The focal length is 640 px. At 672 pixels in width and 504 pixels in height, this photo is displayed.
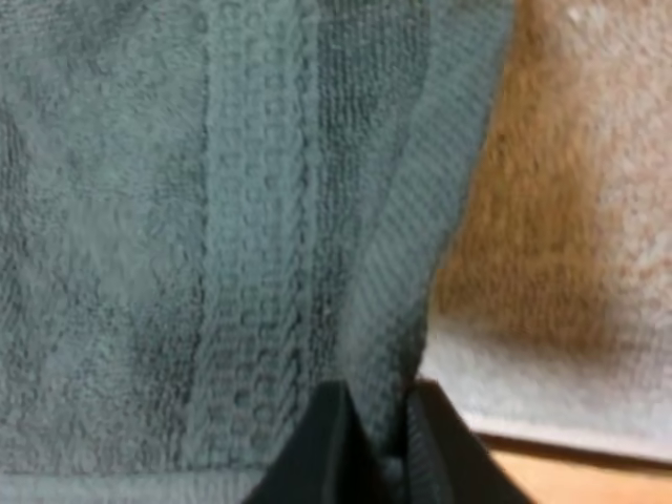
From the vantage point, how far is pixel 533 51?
0.23 m

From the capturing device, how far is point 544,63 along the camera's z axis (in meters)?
0.23
